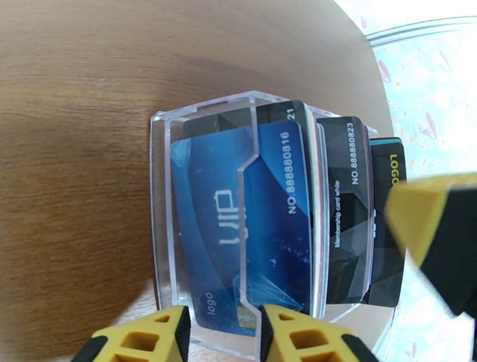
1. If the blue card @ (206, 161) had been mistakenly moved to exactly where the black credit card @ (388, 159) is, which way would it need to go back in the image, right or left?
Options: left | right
left
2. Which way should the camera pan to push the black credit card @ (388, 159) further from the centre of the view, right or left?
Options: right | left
left
